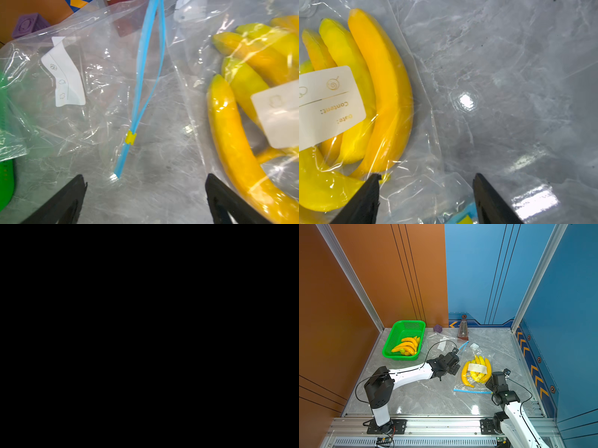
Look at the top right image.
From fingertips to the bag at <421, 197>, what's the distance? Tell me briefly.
Distance is 0.073 m.
